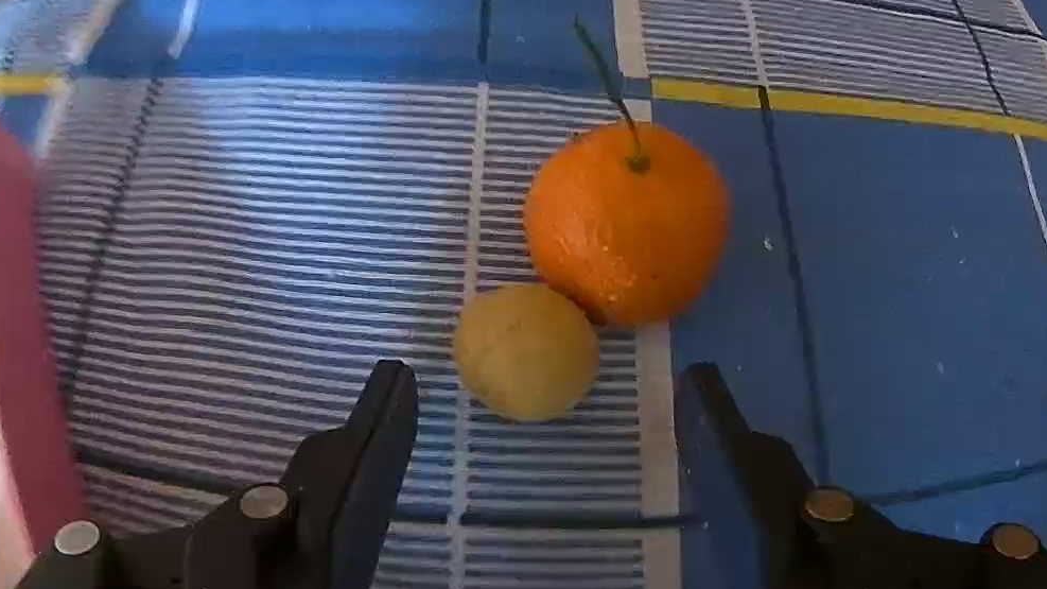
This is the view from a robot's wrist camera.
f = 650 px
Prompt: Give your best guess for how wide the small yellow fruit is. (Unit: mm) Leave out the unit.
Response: 27

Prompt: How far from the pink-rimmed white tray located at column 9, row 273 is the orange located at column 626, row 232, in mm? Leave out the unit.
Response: 140

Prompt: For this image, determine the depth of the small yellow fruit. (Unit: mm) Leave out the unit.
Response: 114

